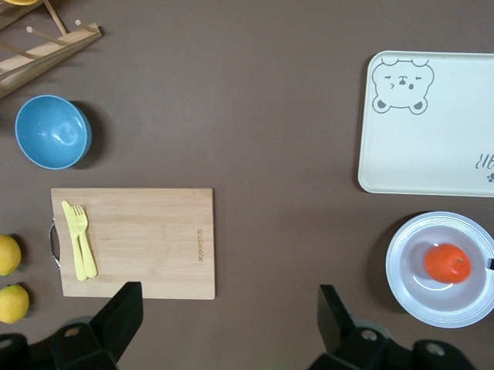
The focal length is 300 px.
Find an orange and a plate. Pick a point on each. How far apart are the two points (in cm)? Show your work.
Orange: at (447, 264), depth: about 56.8 cm
Plate: at (475, 304), depth: about 61.5 cm
Offset in the image plane: about 13.3 cm
Depth offset = 61.5 - 56.8 = 4.7 cm
Distance = sqrt(offset in the image plane^2 + depth offset^2) = sqrt(13.3^2 + 4.7^2) = 14.1 cm
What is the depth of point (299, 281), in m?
0.634
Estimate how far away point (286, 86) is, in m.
0.570
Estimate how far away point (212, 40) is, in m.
0.559
